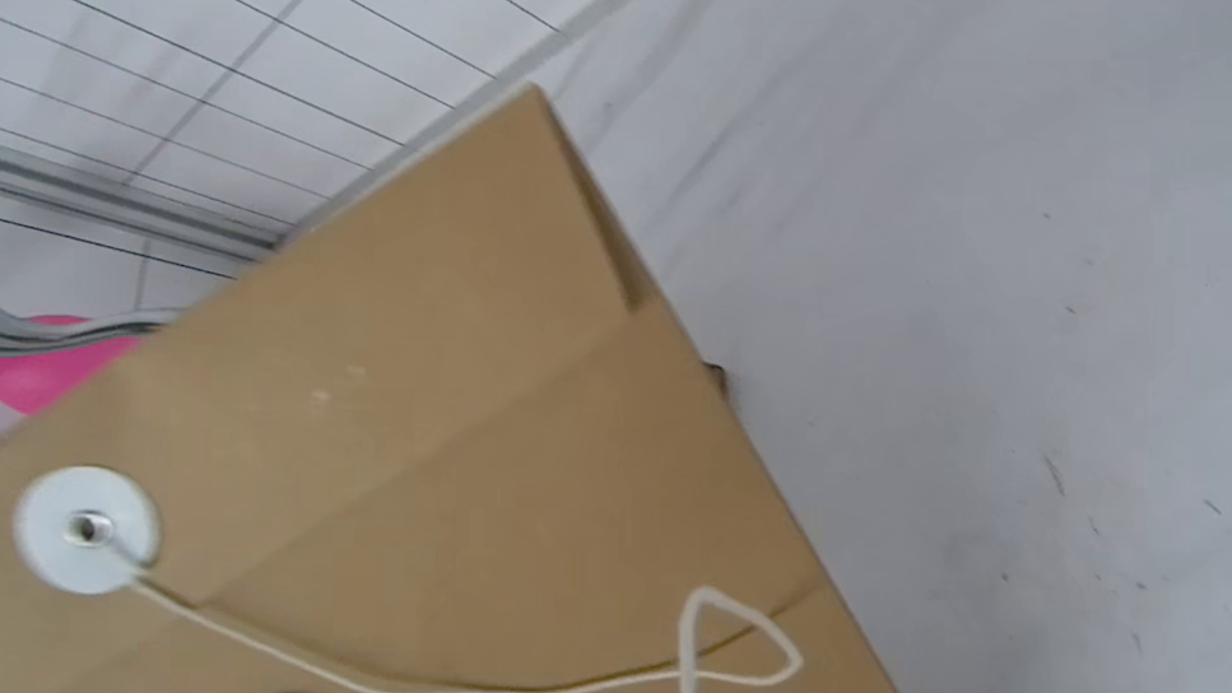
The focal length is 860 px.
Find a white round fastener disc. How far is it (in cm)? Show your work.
Pixel: (83, 520)
Opposite edges: (14, 530), (159, 530)
Span in the image = 159 − 14 = 145 px
Real span ≈ 2.7 cm
Depth = focal length × real span ÷ span in the image = 860 × 2.7 ÷ 145 = 16.0 cm
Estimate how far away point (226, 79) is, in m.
0.675
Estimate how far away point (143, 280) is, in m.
0.828
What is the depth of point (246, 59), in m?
0.650
